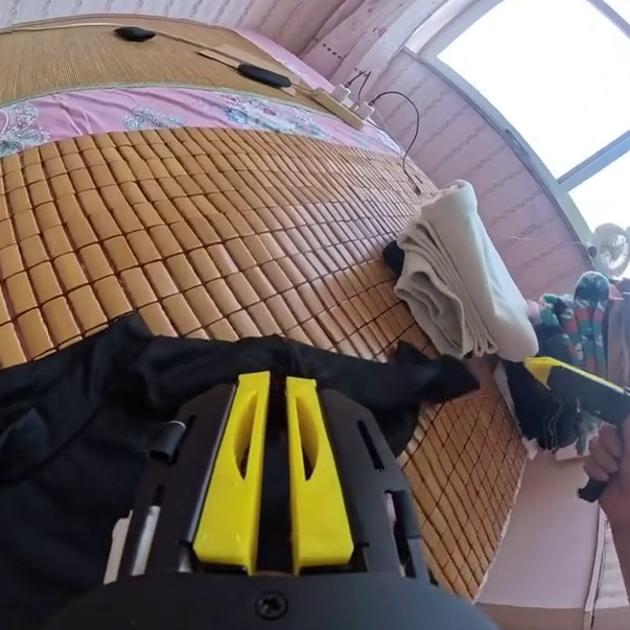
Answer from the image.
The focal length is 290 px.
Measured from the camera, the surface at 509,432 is 50.5 centimetres away.
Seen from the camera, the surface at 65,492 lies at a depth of 12.2 centimetres.
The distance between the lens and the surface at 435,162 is 158.8 centimetres.
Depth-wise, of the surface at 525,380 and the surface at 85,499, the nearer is the surface at 85,499.
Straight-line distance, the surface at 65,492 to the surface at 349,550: 19.3 centimetres.
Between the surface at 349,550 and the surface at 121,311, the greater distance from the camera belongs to the surface at 121,311.
